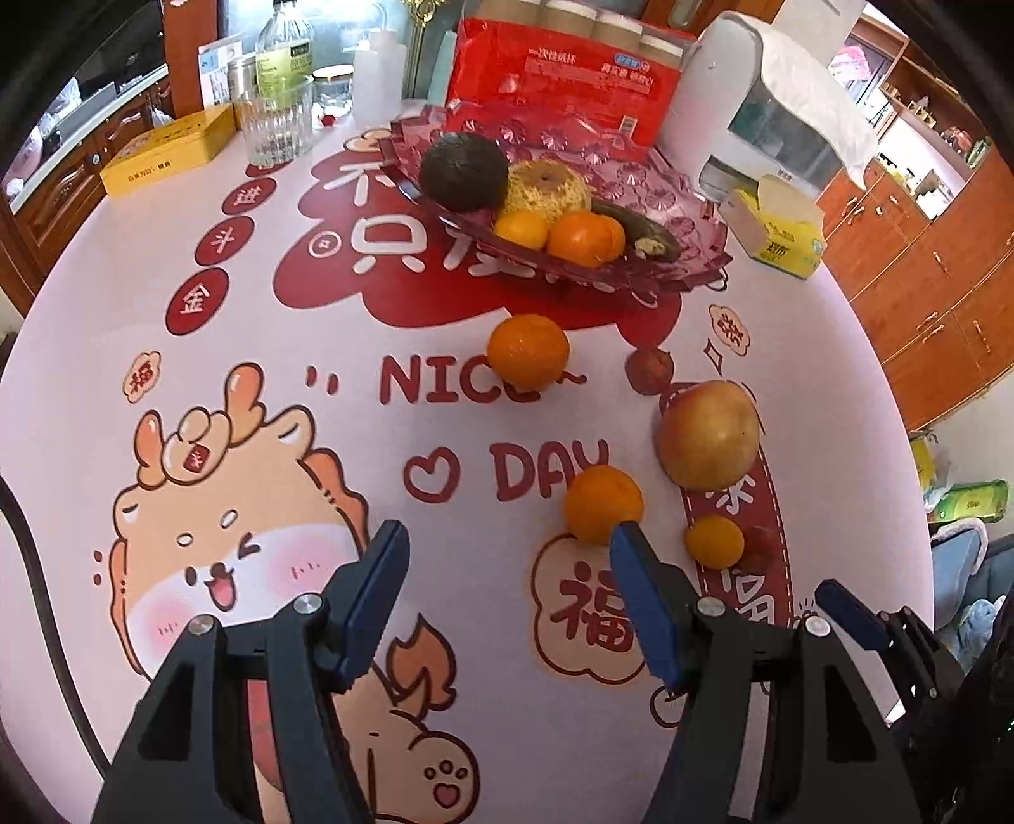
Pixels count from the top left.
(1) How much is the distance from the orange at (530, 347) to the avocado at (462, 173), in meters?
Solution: Estimated: 0.11 m.
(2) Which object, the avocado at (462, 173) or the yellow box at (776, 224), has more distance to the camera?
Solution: The yellow box lies farther out.
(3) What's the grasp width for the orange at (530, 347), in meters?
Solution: Somewhere near 0.04 m.
